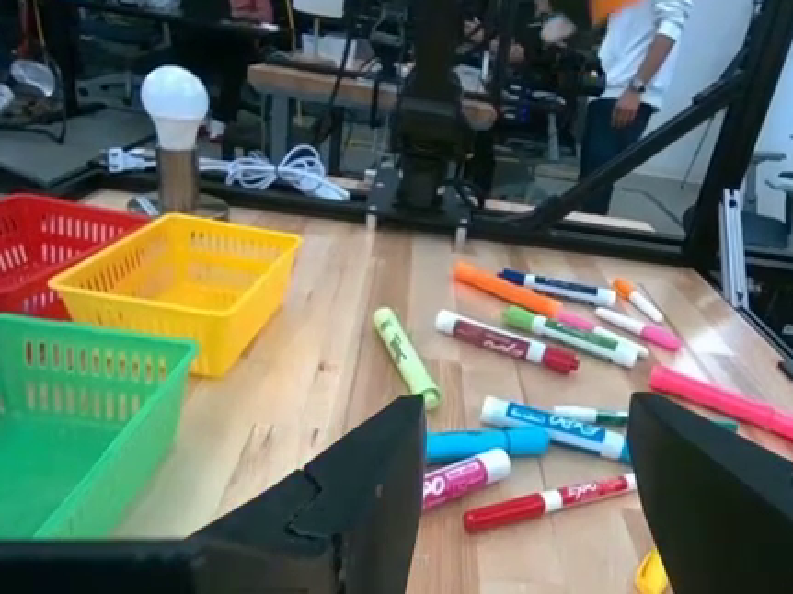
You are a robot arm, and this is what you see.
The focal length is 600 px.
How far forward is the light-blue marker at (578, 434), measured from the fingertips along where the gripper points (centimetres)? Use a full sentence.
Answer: The fingertips would draw level with the light-blue marker at (578, 434) after a forward move of 24.0 cm.
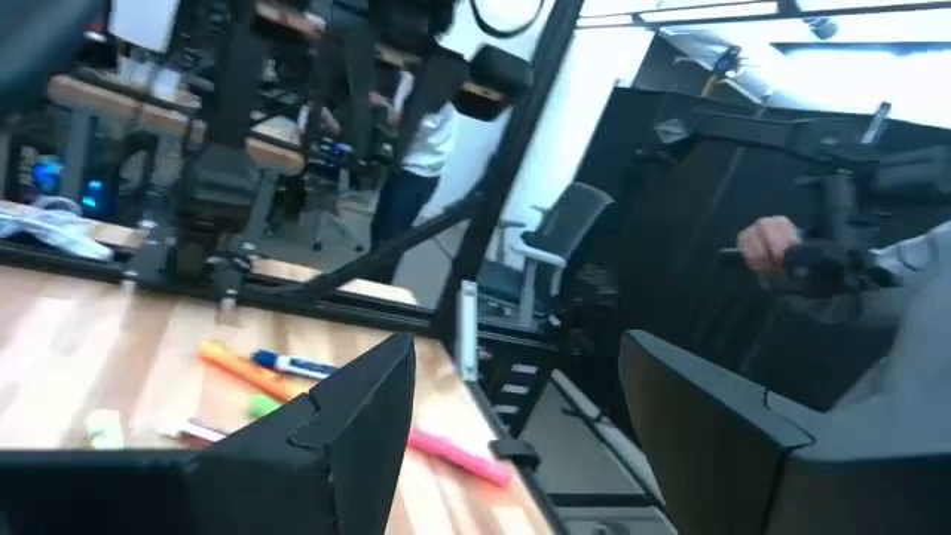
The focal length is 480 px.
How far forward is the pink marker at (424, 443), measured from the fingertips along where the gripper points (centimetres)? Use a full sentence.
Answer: The fingertips would draw level with the pink marker at (424, 443) after a forward move of 30.4 cm.
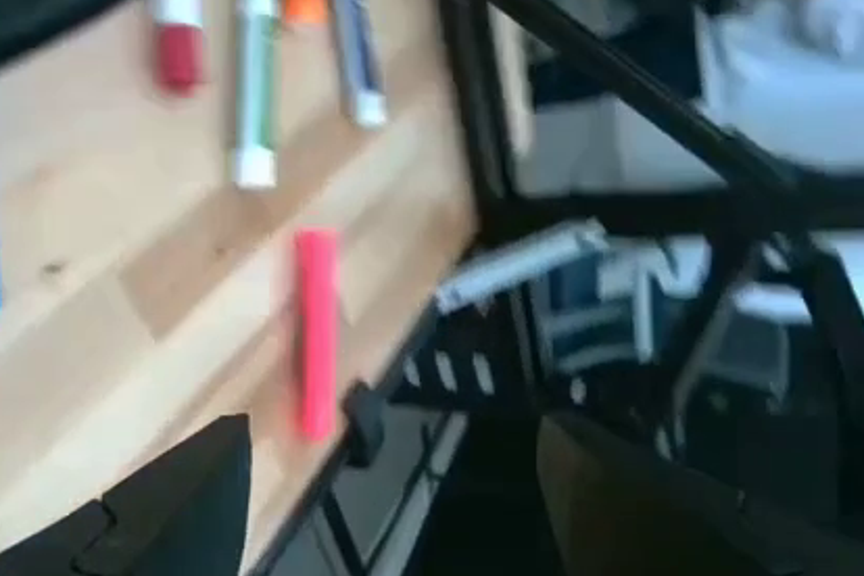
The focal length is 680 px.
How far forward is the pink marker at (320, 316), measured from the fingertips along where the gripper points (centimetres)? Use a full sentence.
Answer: The fingertips would draw level with the pink marker at (320, 316) after a forward move of 26.6 cm.
